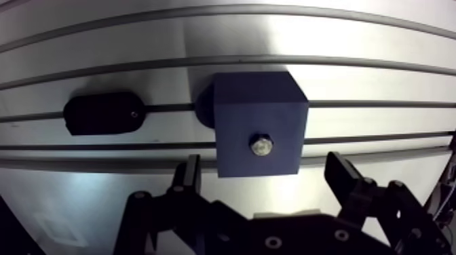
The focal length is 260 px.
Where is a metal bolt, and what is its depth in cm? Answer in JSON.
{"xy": [260, 142], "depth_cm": 20.6}
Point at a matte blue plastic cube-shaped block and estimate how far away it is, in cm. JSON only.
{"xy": [260, 100], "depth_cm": 19.8}
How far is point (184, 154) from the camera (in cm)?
31.0
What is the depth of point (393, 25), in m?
0.221
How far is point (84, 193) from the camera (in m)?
0.337
